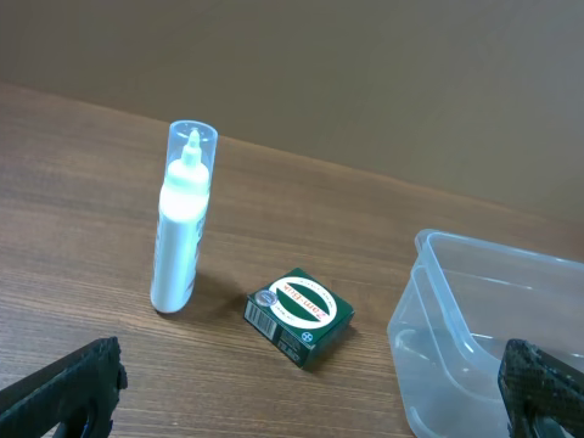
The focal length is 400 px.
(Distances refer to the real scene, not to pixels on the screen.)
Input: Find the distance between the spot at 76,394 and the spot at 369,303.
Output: around 31.2 centimetres
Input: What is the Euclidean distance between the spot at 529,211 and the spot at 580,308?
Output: around 36.5 centimetres
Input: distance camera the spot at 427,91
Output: around 55.7 centimetres
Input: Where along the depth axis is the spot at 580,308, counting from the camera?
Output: around 34.3 centimetres
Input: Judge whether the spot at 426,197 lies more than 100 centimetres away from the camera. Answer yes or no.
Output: no
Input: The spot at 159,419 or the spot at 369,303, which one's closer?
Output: the spot at 159,419
